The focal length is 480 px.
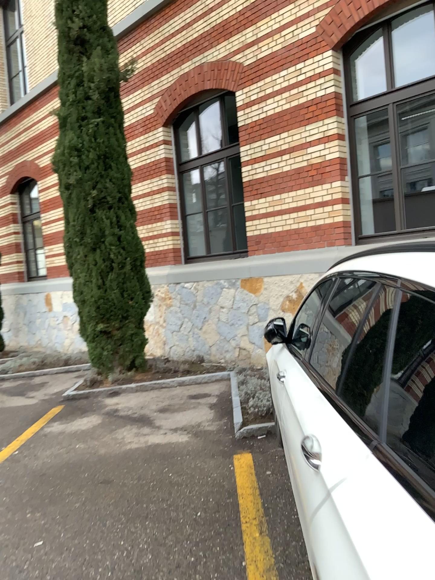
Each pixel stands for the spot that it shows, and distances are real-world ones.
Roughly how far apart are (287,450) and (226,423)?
9.70 ft

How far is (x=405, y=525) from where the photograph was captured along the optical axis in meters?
0.79

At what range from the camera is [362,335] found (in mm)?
1376

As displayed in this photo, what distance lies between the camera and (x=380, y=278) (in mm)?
1372

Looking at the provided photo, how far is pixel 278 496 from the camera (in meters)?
3.14

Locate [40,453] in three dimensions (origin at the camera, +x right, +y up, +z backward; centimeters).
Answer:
(-162, -156, -445)

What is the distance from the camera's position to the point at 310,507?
1438 mm

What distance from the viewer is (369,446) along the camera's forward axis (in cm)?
111

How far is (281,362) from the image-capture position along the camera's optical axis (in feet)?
8.23

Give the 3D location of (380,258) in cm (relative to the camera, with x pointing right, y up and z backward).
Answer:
(54, 8, -159)

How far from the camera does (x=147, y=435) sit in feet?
15.2

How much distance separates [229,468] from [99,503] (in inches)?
37.7

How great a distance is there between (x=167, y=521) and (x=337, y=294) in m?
1.92

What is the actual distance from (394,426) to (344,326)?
666mm

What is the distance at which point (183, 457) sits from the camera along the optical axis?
3.96 metres

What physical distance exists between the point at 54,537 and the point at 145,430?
189 cm

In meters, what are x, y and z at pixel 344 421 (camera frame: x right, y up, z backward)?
(0.34, -0.37, -1.30)
